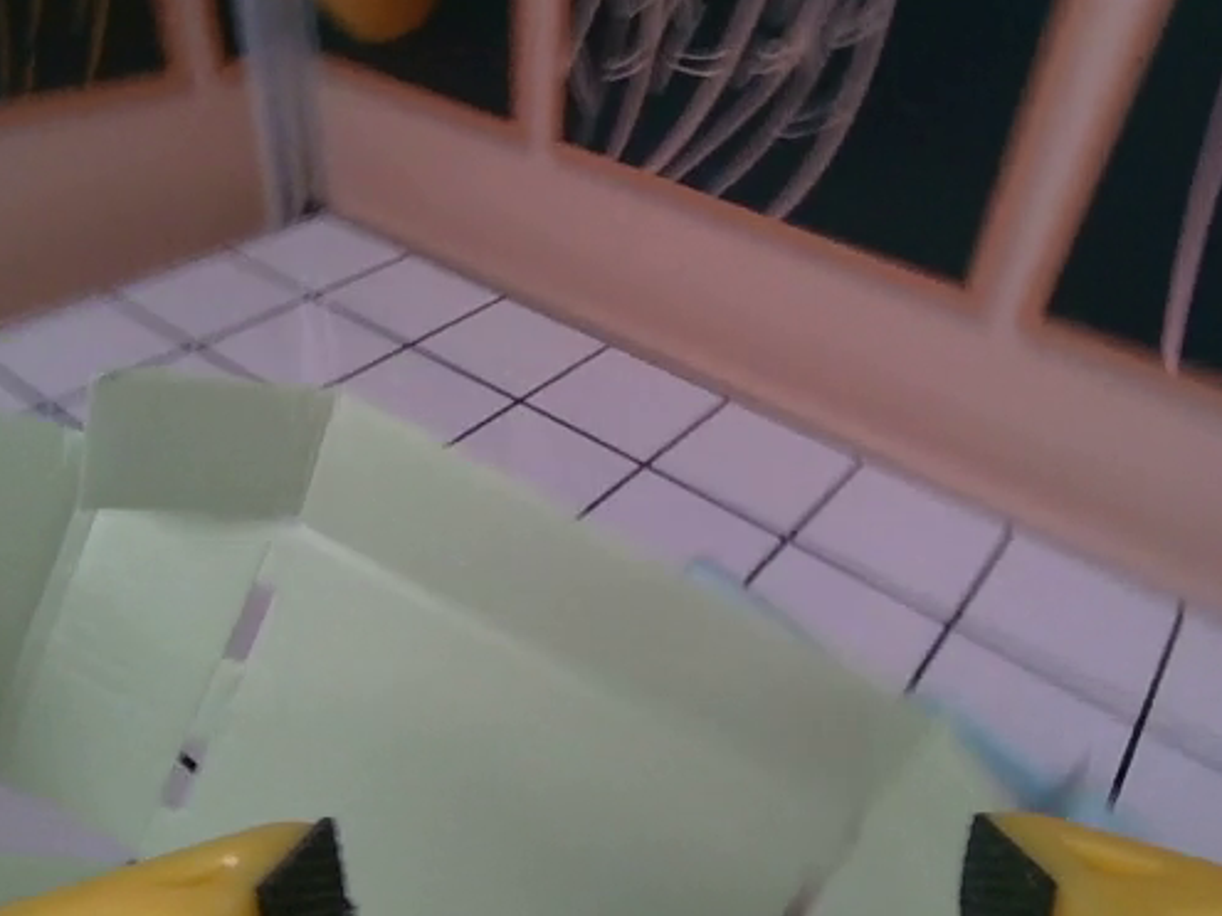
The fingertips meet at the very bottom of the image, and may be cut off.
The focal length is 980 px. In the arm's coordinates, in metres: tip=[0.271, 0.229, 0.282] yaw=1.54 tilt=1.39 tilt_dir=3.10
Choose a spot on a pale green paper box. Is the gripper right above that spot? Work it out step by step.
Pale green paper box: pixel (583, 771)
Spot straight below the gripper: below the image
Gap right in the image ≈ -0.004 m
Gap up in the image ≈ 0.086 m
Image right, in the arm's axes = (cos(yaw), sin(yaw)) = (cos(1.54), sin(1.54)) = (0.031, 1.000)
Image up, in the arm's axes = (-sin(yaw), cos(yaw)) = (-1.000, 0.031)
Move = gap right * image right + gap up * image up = -0.004 * (0.031, 1.000) + 0.086 * (-1.000, 0.031) = (-0.086, -0.001) m
Target = tip + move = (0.271, 0.229) + (-0.086, -0.001) = (0.185, 0.228) m
Length of the move = sqrt((-0.086)^2 + (-0.001)^2) = 0.086 m
Lined up (within 0.02 m)? 0.086 >= 0.02, so no
